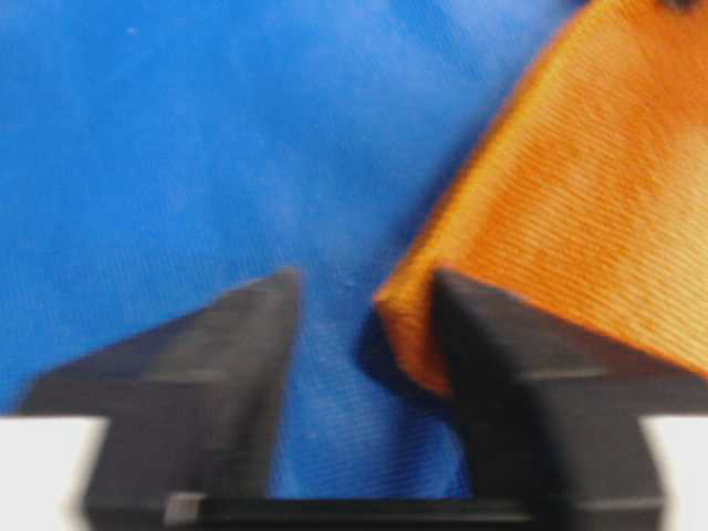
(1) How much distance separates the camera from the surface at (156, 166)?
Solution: 17.8 centimetres
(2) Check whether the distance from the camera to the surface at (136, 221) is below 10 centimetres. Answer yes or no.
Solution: no
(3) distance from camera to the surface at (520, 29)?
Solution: 19.4 centimetres
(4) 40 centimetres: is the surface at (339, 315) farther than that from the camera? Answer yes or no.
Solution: no
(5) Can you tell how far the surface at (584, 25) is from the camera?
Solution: 18.6 centimetres
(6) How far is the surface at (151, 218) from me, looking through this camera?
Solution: 17.3 centimetres
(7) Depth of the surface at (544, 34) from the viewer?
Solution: 19.3 centimetres
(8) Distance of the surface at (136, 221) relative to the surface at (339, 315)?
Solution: 5.5 centimetres
